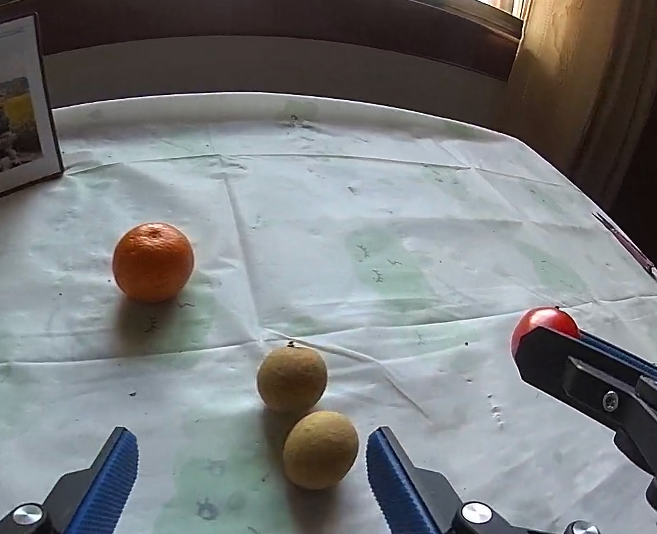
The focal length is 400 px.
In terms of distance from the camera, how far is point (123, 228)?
0.22m

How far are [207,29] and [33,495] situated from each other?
2.202ft

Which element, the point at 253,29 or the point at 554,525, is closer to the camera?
the point at 554,525

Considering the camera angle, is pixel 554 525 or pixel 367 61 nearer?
pixel 554 525

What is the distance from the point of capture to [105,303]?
173 mm

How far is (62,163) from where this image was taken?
0.26 m

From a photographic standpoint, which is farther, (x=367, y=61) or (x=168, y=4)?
(x=367, y=61)

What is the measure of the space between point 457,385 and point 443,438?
3.1 cm

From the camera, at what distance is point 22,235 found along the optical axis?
201 millimetres

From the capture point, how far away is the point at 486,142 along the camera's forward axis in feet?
1.62

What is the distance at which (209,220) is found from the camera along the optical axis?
23.8 cm

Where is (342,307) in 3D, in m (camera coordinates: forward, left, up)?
(0.202, -0.007, -0.020)

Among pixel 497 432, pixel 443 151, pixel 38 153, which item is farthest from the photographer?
pixel 443 151

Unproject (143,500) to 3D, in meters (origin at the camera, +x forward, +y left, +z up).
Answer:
(0.109, 0.061, -0.079)

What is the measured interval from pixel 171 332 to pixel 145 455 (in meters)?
0.06

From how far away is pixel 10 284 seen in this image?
0.17 m

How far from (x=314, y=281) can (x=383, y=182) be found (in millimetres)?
144

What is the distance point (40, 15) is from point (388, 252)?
0.65 metres

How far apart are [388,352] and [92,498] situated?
0.14m

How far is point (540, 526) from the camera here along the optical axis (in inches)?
5.01

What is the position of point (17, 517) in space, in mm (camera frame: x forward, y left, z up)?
(51, 61, -49)

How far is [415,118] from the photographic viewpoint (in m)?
0.46

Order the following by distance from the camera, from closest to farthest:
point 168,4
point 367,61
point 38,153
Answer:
1. point 38,153
2. point 168,4
3. point 367,61
